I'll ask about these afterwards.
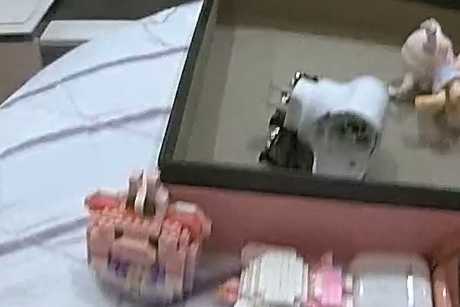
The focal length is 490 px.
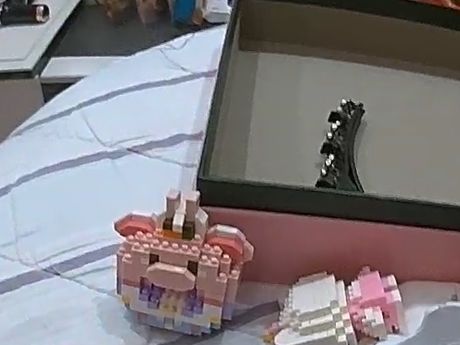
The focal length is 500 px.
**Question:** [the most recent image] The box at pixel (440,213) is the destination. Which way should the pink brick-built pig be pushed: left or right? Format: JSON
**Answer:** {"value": "right"}

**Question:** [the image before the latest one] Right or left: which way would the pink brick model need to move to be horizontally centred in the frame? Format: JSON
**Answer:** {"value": "right"}

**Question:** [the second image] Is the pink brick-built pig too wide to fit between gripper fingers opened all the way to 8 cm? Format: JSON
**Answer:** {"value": false}

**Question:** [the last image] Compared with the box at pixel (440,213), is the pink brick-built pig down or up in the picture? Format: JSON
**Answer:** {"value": "down"}

